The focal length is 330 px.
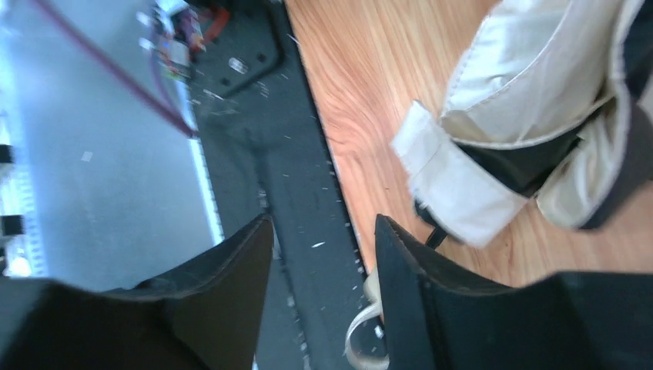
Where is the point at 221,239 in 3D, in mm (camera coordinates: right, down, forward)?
(-88, 49, 286)

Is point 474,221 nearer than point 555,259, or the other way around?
point 474,221

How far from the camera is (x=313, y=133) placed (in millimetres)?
244

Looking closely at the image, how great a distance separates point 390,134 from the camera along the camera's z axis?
216 mm

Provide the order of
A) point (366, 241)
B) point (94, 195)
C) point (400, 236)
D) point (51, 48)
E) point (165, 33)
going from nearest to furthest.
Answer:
point (400, 236), point (366, 241), point (165, 33), point (94, 195), point (51, 48)

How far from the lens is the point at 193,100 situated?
300 millimetres

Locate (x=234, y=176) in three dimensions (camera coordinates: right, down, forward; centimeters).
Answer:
(-7.4, -0.6, 27.7)

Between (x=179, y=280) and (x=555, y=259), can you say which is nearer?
(x=179, y=280)

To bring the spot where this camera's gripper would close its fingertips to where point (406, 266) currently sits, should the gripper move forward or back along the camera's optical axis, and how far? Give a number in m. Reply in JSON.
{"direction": "back", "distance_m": 0.062}

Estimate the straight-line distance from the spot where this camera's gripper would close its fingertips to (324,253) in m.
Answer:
0.10

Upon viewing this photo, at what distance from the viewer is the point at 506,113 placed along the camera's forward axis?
110 millimetres

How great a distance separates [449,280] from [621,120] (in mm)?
70

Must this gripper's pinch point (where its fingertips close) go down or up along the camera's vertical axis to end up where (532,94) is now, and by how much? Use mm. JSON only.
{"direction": "up", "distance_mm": 46}

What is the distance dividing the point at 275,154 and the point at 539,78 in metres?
0.19

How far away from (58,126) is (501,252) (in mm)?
530

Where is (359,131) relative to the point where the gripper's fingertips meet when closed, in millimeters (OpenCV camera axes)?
(31, -54, 78)

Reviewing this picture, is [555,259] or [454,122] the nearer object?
[454,122]

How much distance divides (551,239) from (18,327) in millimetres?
208

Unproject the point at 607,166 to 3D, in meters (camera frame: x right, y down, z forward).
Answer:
(0.085, -0.005, 0.098)

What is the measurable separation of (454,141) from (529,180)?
3.0 centimetres

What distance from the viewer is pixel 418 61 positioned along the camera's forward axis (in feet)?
0.68

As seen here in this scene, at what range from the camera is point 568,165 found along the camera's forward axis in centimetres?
11.3

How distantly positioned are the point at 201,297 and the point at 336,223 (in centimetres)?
17.6

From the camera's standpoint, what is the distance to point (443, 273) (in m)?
0.08

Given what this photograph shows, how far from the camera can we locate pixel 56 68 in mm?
437

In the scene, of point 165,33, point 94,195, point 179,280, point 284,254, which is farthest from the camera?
point 94,195

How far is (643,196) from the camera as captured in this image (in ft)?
0.51
